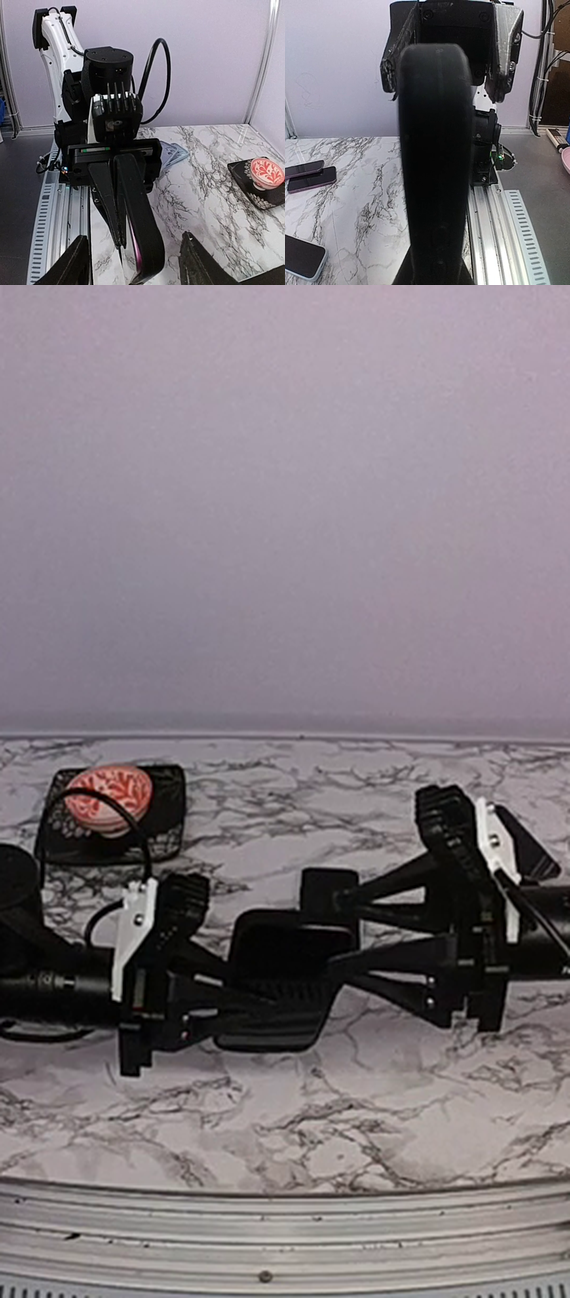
Seen from the wrist camera, the case at [140, 208] sits off the gripper axis vertically, at 0.6 in up.
For the fingertips to be even with the case at [140, 208], the arm must advance 0.5 in.
